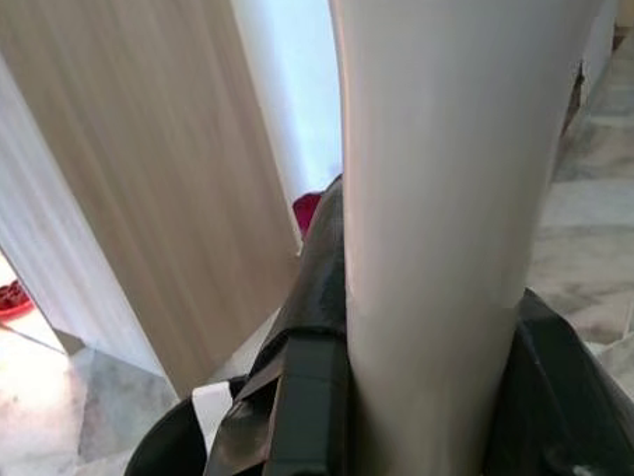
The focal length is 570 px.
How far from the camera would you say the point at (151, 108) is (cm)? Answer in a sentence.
In camera coordinates, the point at (151, 108) has a depth of 101.6 centimetres.
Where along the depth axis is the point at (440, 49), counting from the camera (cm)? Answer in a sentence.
From the viewpoint of this photo, the point at (440, 49) is 6.1 centimetres away.
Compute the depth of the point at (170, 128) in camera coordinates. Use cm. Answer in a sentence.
The point at (170, 128) has a depth from the camera of 105.0 centimetres.
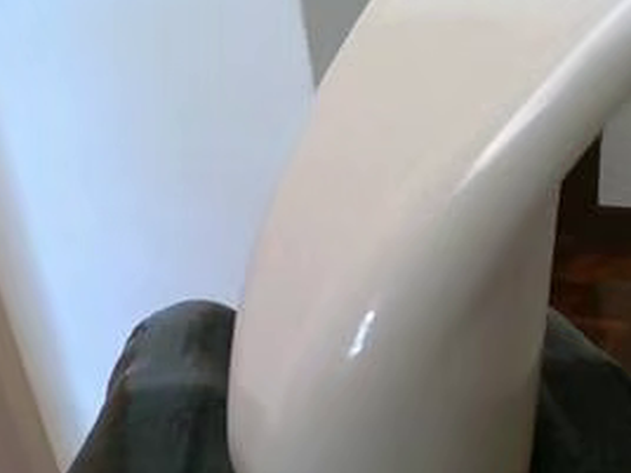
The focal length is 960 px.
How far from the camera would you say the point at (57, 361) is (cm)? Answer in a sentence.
In camera coordinates, the point at (57, 361) has a depth of 96.5 centimetres.
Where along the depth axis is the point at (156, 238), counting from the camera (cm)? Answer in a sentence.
From the viewpoint of this photo, the point at (156, 238) is 80.3 centimetres away.
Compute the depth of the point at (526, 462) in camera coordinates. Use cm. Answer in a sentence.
The point at (526, 462) has a depth from the camera of 6.3 centimetres.
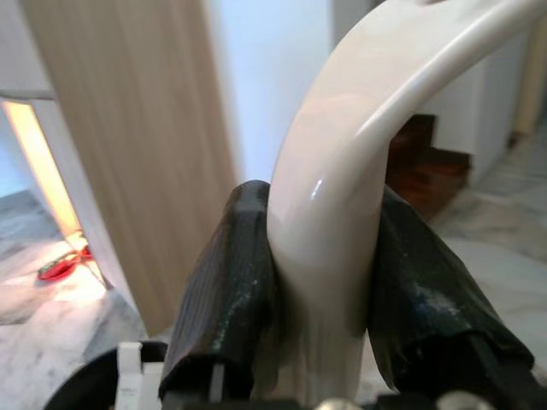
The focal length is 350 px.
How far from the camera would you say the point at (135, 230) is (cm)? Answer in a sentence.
In camera coordinates, the point at (135, 230) has a depth of 99.8 centimetres.
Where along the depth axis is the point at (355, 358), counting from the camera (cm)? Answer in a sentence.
From the viewpoint of this photo, the point at (355, 358) is 7.8 centimetres away.
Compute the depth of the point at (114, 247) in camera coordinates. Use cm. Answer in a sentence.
The point at (114, 247) has a depth from the camera of 96.8 centimetres.
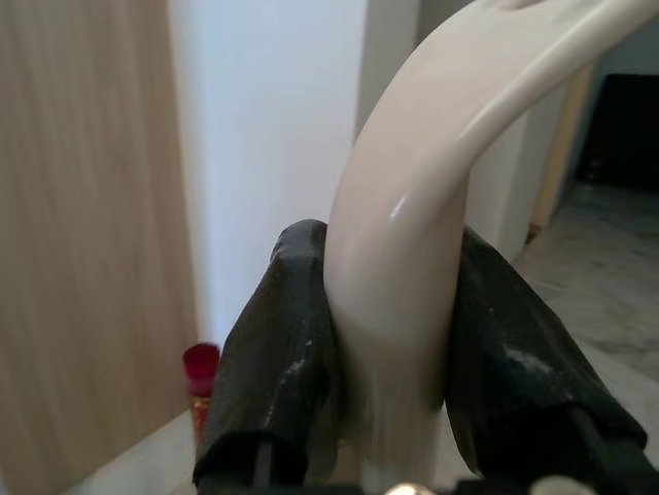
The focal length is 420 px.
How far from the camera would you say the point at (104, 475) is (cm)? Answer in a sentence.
In camera coordinates, the point at (104, 475) has a depth of 93.1 centimetres.
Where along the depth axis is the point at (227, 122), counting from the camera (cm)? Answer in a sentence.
From the viewpoint of this photo, the point at (227, 122) is 77.2 centimetres away.
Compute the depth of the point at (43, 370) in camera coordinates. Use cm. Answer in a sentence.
The point at (43, 370) has a depth from the camera of 80.2 centimetres.
